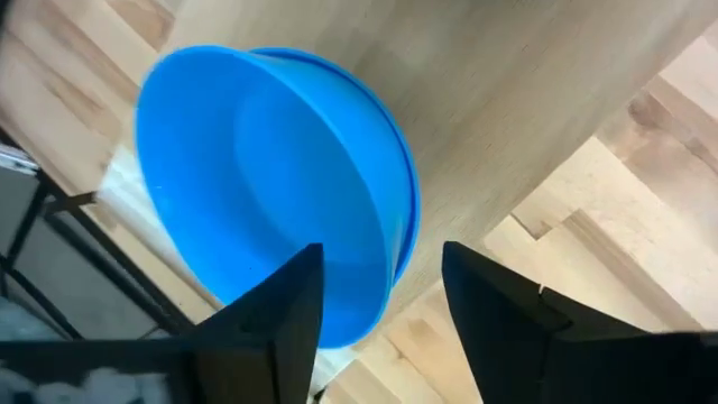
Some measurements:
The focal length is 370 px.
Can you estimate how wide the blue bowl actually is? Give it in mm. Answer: 121
